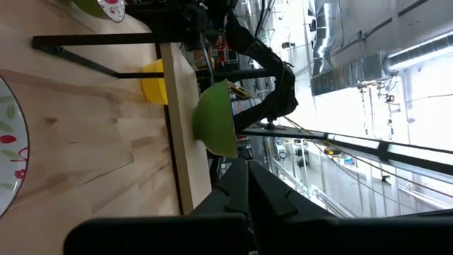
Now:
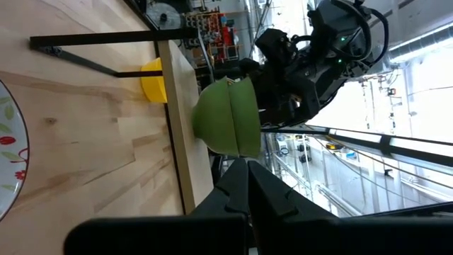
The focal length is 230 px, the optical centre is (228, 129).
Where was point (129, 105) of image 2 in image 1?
[130, 106]
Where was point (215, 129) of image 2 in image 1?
[215, 132]
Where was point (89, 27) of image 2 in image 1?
[91, 27]
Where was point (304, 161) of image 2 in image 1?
[301, 166]
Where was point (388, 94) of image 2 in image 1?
[386, 101]
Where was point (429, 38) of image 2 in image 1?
[428, 46]
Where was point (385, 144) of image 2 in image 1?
[383, 151]
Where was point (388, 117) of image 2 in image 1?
[386, 123]
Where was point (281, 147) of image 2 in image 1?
[279, 151]
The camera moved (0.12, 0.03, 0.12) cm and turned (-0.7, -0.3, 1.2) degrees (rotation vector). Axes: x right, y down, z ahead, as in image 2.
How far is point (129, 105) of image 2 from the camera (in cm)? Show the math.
Match in image 1: (130, 106)
Lens distortion: small
Without the rotation = (130, 106) rotated by (0.7, 0.3, -1.2) degrees = (131, 105)
Shift in x = 131 - 129 = 2 px, too small to triangulate
Depth: about 45.6 cm
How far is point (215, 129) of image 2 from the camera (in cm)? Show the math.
Match in image 1: (215, 132)
Lens distortion: small
Without the rotation = (215, 132) rotated by (0.7, 0.3, -1.2) degrees = (216, 129)
Shift in x = 216 - 215 = 1 px, too small to triangulate
Depth: about 30.1 cm
